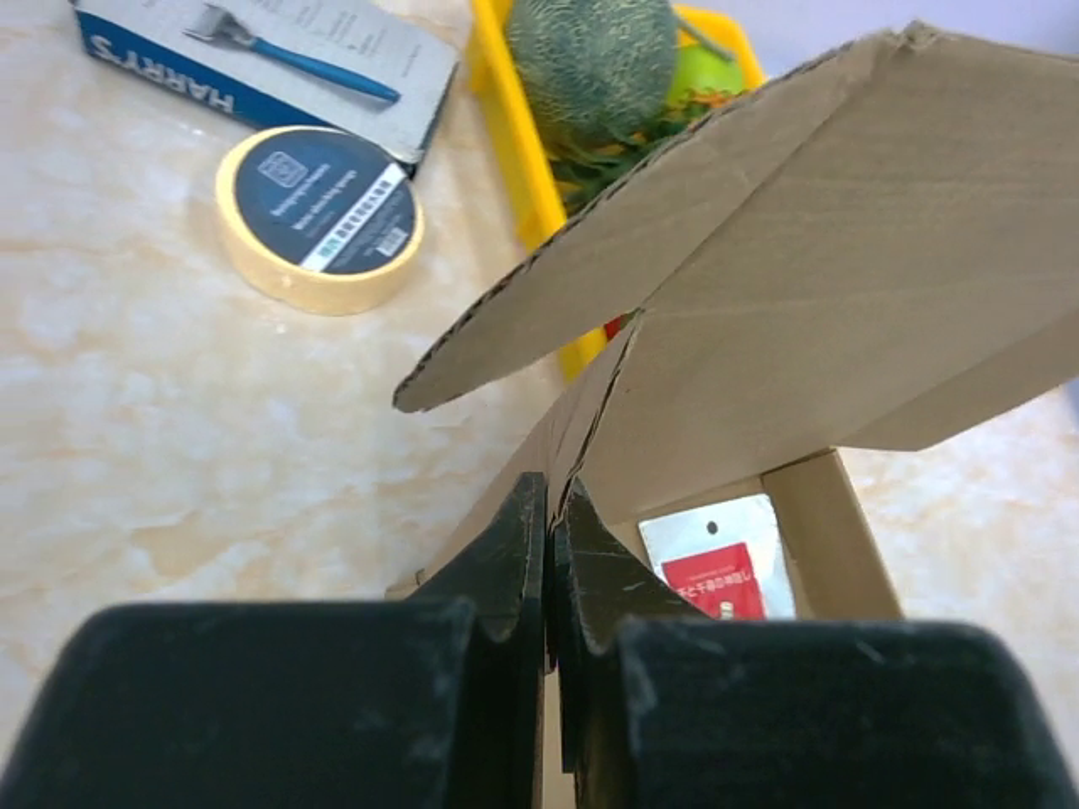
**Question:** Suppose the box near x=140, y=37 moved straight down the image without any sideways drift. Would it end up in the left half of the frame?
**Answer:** Yes

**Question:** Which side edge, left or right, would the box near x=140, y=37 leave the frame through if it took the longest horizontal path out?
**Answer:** Right

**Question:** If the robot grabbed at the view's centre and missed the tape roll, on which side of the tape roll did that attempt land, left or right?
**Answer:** Right

